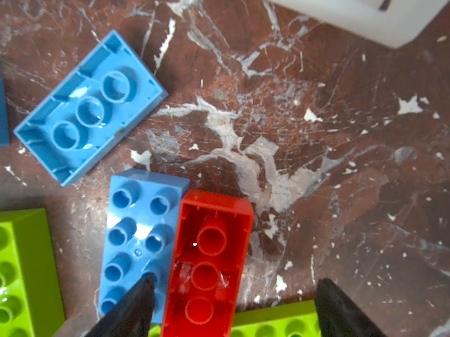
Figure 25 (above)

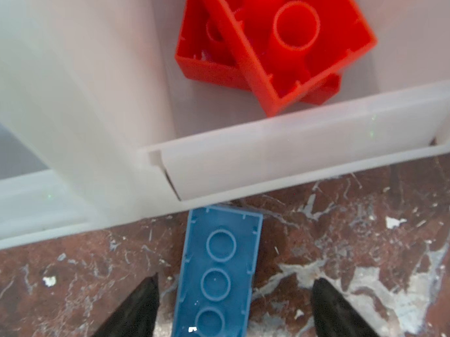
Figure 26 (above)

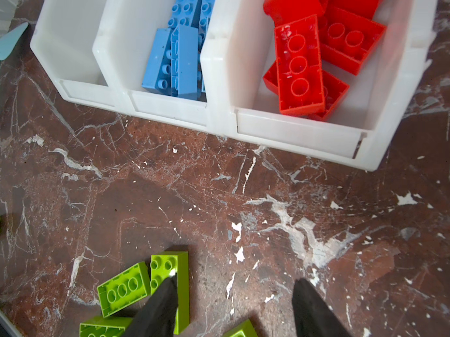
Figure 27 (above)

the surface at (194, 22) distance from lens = 239 millimetres
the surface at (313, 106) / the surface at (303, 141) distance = 25 millimetres
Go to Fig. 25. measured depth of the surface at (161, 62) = 109 millimetres
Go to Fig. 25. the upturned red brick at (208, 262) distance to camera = 99 millimetres
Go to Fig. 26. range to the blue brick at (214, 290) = 99 millimetres
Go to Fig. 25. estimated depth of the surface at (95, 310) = 130 millimetres
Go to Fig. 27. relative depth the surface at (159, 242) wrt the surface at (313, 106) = 94 millimetres
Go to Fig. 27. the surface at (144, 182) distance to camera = 266 millimetres
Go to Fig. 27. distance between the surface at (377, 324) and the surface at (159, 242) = 205 millimetres
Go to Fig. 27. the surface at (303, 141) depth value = 163 millimetres
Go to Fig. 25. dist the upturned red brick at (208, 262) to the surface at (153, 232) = 27 millimetres
